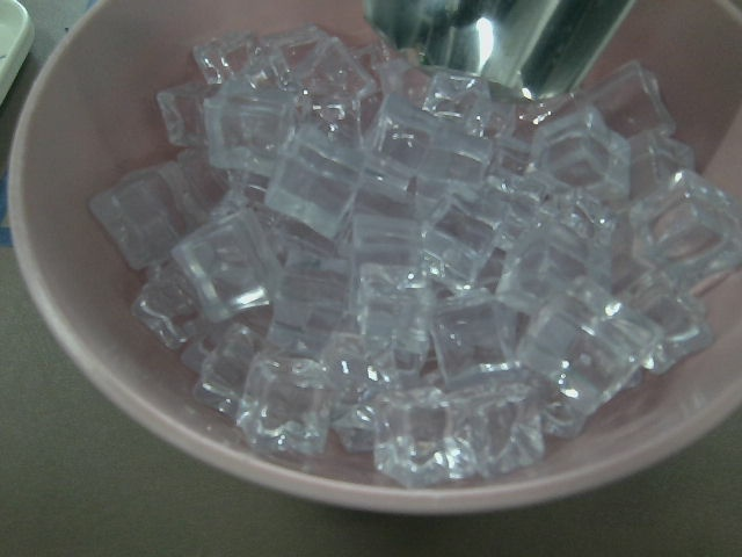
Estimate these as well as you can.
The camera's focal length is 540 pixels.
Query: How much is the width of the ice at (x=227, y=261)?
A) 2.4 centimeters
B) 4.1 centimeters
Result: A
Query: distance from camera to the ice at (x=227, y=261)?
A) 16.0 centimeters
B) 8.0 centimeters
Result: A
